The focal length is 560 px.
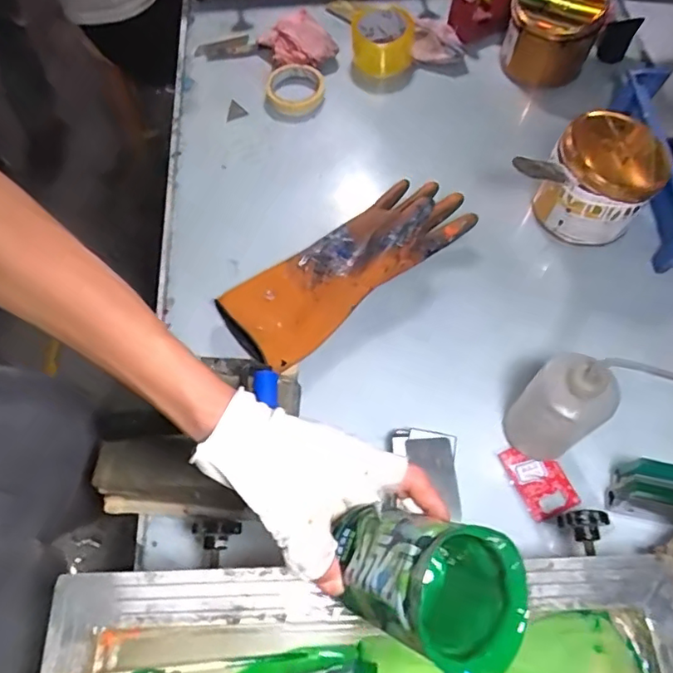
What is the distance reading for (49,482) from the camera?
0.58 meters

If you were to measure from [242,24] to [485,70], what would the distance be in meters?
0.45

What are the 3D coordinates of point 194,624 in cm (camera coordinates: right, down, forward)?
(-10.8, 21.7, 43.1)

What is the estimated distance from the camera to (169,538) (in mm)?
615

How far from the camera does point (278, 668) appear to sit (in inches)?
17.41

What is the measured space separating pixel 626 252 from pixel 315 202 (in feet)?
1.41

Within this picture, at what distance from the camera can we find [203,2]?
3.406 ft

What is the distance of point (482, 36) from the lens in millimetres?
964

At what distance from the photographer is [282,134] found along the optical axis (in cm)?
86.0

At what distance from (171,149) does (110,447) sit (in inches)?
20.21

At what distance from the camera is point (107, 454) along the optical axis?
0.58m

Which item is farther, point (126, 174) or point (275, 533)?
point (126, 174)

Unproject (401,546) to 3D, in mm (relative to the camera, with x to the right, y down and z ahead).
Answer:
(36, 114, 312)

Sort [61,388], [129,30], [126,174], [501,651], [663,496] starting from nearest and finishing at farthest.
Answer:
[501,651] < [663,496] < [61,388] < [129,30] < [126,174]

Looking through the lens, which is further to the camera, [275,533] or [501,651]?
[275,533]

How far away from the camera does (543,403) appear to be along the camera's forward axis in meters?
0.55

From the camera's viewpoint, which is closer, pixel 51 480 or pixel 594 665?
pixel 594 665

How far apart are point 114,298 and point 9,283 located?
61mm

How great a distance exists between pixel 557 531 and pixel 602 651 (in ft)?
0.49

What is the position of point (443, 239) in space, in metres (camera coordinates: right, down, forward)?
(0.143, -0.130, 0.743)

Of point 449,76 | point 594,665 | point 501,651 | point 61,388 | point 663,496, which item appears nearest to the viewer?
point 501,651

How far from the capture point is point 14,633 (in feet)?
1.60

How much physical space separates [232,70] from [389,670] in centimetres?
89.9
